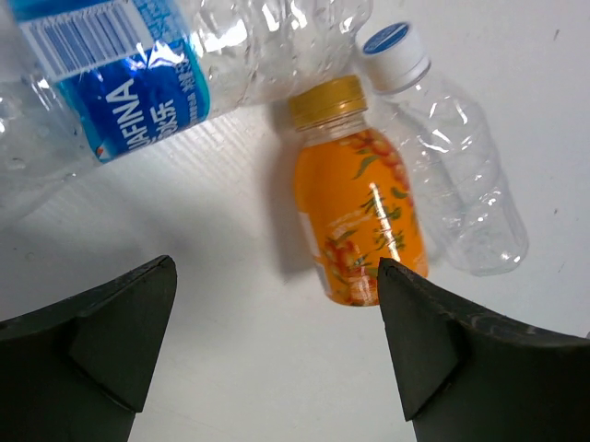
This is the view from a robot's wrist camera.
the surface at x=173, y=83 depth (centimeters):
11.6
nearer item, the surface at x=357, y=418 vs the surface at x=117, y=348:
surface at x=117, y=348
nearer the camera, the surface at x=296, y=30 or the surface at x=278, y=266:
surface at x=296, y=30
farther from viewpoint the surface at x=102, y=300 vs the surface at x=182, y=72:
surface at x=182, y=72
the surface at x=117, y=348 ↔ the surface at x=182, y=72 distance (centimeters):
8.6
